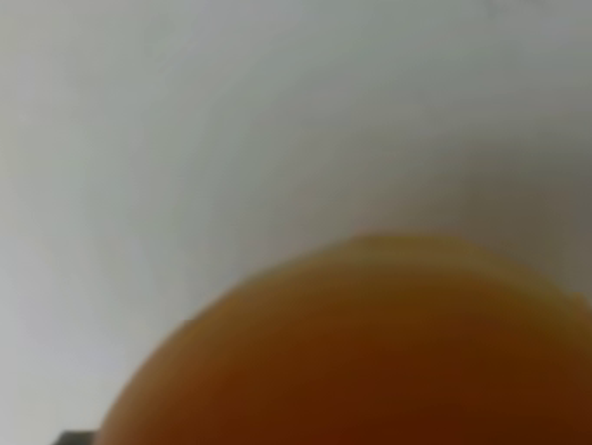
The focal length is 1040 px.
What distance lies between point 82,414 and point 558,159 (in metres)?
0.083

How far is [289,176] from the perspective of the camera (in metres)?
0.153

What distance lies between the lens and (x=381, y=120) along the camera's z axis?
149mm

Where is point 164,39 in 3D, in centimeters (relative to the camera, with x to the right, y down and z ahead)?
(-1.9, -2.6, 15.0)

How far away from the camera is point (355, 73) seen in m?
0.148

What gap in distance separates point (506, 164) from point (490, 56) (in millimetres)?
16

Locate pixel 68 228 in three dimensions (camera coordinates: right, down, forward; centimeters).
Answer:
(-3.4, 0.1, 15.9)

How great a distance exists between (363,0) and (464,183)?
30 mm

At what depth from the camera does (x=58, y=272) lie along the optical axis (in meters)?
0.161

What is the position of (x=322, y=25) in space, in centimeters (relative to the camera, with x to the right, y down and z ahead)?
(0.4, -2.8, 14.7)

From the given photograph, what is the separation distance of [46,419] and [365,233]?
2.33 inches

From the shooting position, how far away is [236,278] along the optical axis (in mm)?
158

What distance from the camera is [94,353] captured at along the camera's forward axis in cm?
16.4

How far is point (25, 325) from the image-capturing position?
164 mm

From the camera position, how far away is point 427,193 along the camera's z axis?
15.1 centimetres

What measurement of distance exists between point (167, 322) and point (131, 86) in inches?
1.43

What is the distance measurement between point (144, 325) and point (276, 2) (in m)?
0.053

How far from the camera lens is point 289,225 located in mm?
154
